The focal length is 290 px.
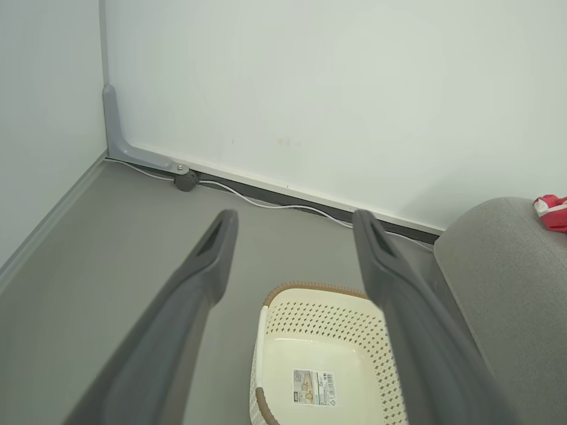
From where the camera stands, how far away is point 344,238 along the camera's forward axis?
0.751 metres

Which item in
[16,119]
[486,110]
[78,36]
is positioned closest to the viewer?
[16,119]

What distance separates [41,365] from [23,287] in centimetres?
12.8

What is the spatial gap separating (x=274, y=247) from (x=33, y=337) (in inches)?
16.72

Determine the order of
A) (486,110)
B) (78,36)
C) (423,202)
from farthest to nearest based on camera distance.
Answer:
(423,202), (486,110), (78,36)

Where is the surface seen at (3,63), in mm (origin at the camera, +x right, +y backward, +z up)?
(-307, -301, 163)

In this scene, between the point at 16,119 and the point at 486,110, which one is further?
the point at 486,110

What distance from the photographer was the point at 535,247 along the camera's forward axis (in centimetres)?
48.0

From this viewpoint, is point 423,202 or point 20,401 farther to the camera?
point 423,202

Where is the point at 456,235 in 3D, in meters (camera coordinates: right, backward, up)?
(0.370, -0.625, -0.049)

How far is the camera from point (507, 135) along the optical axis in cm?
63.1

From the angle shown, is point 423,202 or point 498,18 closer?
point 498,18

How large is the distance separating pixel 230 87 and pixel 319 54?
0.587ft

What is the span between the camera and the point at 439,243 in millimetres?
662

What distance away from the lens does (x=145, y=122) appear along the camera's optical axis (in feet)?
1.991

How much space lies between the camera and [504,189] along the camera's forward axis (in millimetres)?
735

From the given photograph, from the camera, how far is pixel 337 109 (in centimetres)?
59.5

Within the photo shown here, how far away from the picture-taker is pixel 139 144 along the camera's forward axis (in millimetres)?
640

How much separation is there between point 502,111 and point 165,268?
0.743 meters

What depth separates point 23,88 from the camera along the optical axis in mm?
341

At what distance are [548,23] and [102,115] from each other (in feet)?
2.720

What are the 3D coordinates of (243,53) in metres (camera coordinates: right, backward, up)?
(-0.074, -0.522, 0.290)

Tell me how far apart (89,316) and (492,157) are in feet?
2.835
